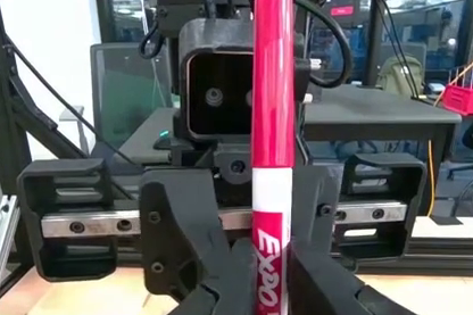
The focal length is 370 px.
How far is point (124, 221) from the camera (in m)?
0.166
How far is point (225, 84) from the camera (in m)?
0.168
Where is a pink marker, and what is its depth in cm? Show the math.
Location: (273, 99)
Edge pixels: (252, 189), (291, 189)
Apparent size = 291 - 252 = 39 px
Real size ≈ 1.0 cm
Distance = focal length * real size / apparent size = 370 * 1.0 / 39 = 9.5 cm
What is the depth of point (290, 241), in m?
0.101
